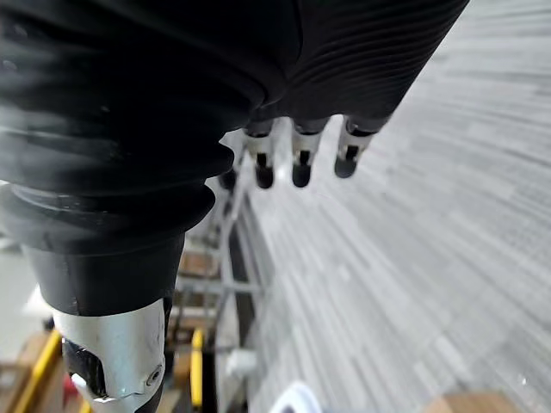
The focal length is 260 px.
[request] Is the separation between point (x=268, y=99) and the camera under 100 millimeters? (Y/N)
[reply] Y.
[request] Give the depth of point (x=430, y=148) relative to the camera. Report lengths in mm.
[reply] It's 728 millimeters away.
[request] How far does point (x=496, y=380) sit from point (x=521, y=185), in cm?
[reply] Somewhere around 39.4 centimeters.
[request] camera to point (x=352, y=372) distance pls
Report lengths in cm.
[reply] Depth: 84.3 centimeters.
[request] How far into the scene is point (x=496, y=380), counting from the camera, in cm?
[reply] I'd say 49.4 centimeters.
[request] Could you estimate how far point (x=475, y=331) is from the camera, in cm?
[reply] It's 54.6 centimeters away.
